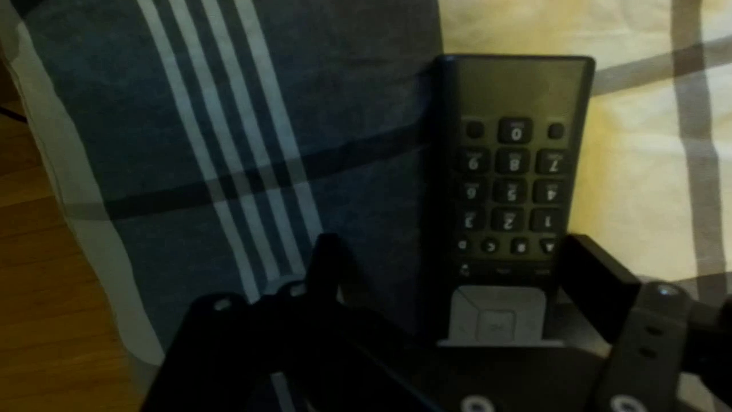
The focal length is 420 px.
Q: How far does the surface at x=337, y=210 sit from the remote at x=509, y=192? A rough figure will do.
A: 6 centimetres
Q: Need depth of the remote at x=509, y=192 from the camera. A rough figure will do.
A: 14 centimetres
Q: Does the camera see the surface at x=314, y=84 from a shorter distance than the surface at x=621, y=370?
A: No
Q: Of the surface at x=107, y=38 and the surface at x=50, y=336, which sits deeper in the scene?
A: The surface at x=50, y=336
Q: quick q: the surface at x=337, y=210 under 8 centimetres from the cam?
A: No
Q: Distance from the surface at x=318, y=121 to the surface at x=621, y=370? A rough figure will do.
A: 11 centimetres
